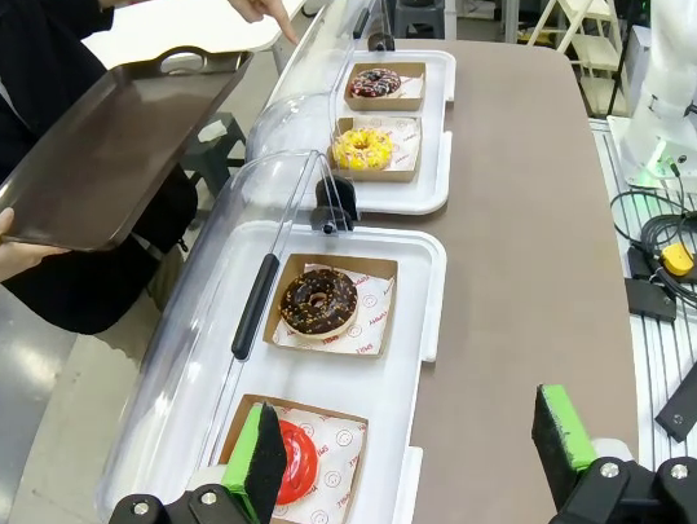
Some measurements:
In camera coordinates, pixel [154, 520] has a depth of 9 cm.
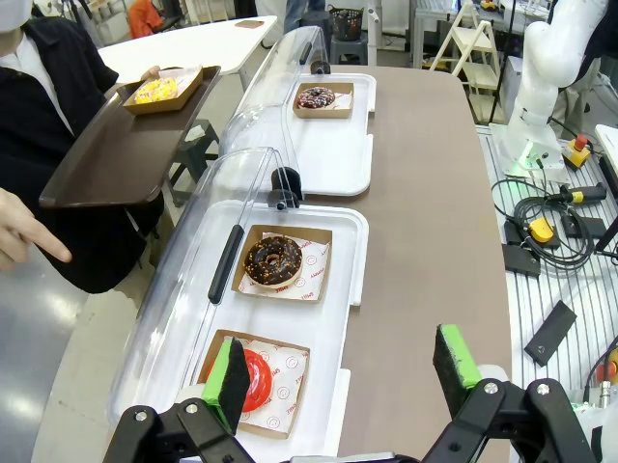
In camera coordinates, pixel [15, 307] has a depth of 161 cm.
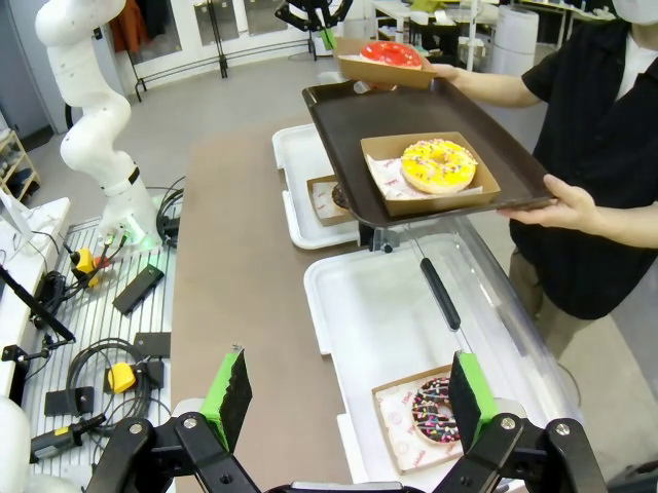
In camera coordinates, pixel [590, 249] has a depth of 57 cm.
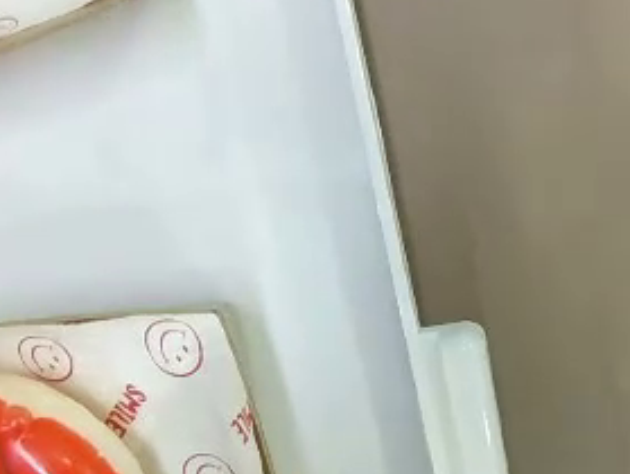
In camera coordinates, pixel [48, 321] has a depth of 23 cm.
